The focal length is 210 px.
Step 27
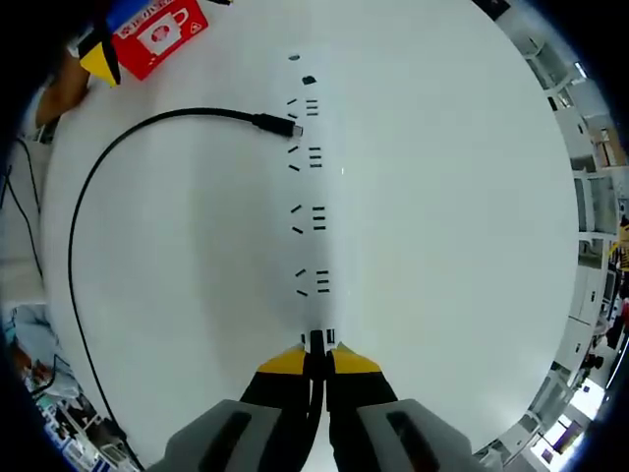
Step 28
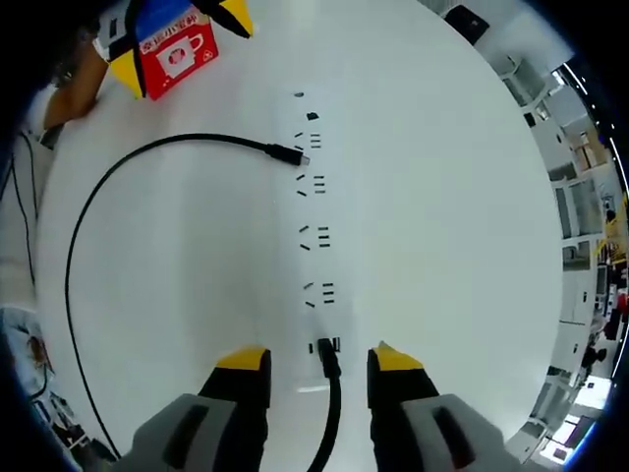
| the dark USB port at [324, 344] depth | 0.143 m |
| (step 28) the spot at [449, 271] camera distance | 0.164 m |
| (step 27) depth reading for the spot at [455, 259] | 0.140 m |
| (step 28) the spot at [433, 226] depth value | 0.166 m |
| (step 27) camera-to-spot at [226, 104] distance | 0.122 m |
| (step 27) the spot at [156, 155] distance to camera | 0.122 m |
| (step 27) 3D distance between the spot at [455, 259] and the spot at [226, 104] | 0.220 m |
